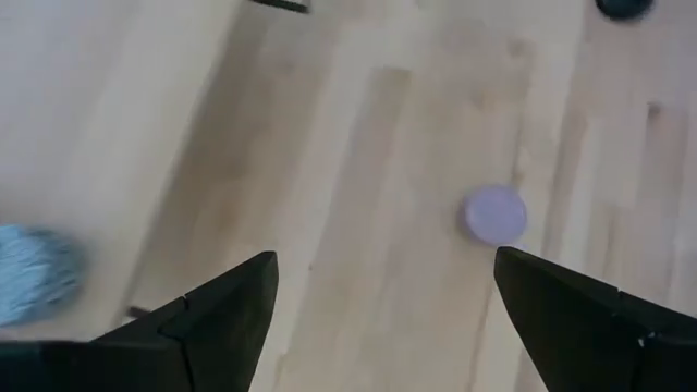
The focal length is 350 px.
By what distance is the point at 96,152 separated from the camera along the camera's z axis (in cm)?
25.8

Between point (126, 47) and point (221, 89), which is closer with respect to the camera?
point (126, 47)

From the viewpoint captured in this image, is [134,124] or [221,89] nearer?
[134,124]

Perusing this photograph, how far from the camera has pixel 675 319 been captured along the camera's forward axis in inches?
2.44

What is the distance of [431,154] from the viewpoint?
406mm

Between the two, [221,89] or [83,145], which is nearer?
[83,145]

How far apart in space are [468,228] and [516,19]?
0.283 metres

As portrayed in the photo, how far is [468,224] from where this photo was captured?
35.5 cm

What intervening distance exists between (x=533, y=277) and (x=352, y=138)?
34.0 cm

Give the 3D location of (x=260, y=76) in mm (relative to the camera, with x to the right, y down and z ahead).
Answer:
(-110, -150, 429)

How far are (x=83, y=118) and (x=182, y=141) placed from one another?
0.263ft

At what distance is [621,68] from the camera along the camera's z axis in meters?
0.423

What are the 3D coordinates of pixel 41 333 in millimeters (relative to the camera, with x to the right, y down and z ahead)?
(-207, 89, 233)

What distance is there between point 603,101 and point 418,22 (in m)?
0.242

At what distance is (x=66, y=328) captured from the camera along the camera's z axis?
23.3 cm

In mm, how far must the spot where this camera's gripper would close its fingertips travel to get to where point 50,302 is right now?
223

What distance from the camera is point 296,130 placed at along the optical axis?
0.415 m

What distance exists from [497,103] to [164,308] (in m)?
0.428

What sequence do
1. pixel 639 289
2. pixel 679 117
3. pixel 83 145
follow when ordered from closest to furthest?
pixel 83 145
pixel 639 289
pixel 679 117

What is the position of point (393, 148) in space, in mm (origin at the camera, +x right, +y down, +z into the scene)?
(49, -59, 408)

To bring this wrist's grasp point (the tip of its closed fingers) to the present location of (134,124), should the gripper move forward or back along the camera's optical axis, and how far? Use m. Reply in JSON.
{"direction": "forward", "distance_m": 0.153}

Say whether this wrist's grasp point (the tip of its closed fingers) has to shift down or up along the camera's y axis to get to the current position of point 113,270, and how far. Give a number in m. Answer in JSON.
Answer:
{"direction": "down", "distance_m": 0.030}

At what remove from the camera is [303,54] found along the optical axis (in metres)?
0.433

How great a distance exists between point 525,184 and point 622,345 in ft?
1.212

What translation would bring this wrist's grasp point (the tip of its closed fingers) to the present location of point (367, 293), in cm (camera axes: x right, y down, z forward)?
(0.7, 8.1, 26.8)

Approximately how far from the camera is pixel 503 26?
1.431 ft

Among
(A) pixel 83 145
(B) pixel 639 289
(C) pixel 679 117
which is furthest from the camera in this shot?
(C) pixel 679 117
